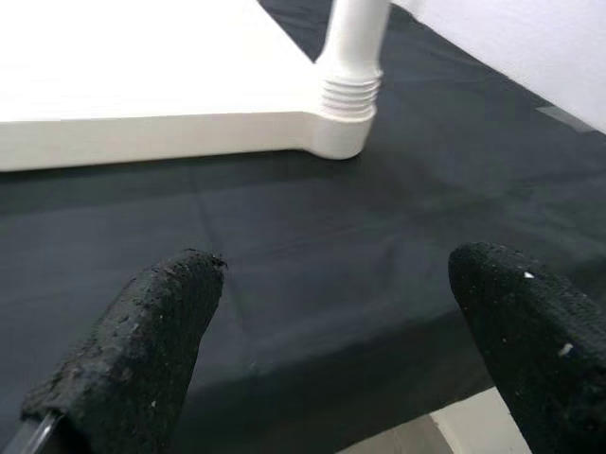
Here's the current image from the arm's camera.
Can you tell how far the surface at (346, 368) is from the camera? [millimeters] About 206 mm.
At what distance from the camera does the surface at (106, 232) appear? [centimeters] 23.2 cm, roughly.
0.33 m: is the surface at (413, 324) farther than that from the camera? No.
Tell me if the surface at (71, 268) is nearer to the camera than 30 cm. Yes.
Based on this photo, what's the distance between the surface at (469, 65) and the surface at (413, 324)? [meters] Around 0.497 m, point to point.
